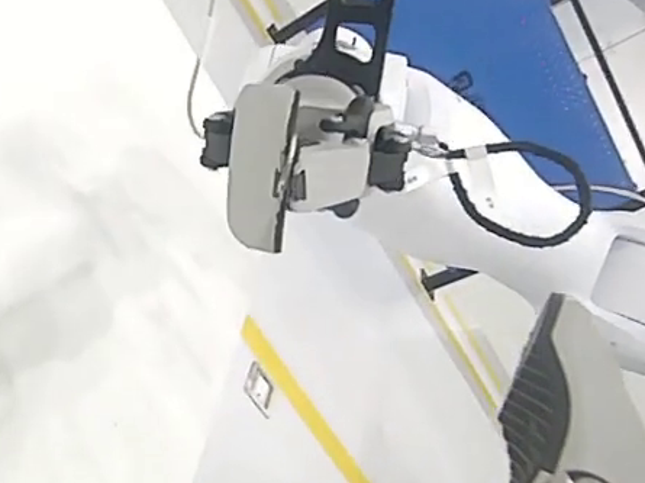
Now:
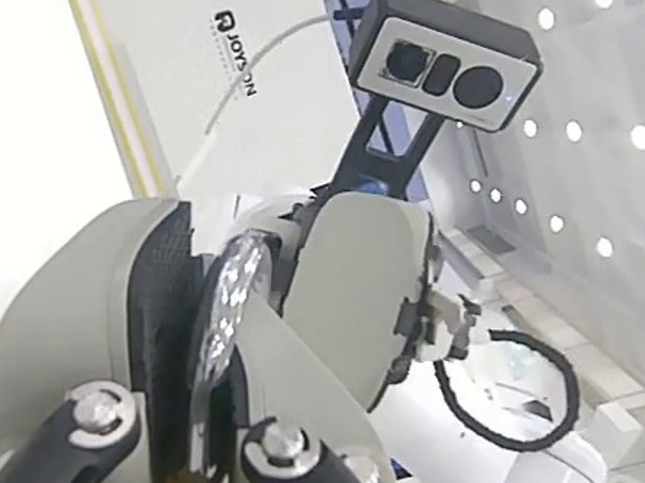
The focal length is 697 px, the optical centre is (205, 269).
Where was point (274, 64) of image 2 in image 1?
out of view
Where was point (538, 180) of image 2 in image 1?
out of view
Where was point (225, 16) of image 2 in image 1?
out of view
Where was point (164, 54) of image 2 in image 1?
out of view
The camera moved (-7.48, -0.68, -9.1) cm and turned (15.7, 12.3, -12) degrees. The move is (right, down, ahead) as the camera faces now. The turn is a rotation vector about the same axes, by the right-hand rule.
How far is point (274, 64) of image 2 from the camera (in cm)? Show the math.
Match in image 1: out of view, so can't triangulate
Estimated depth ≈ 323.7 cm
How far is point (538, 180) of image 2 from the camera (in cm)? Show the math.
Match in image 1: out of view, so can't triangulate
Estimated depth ≈ 702.6 cm
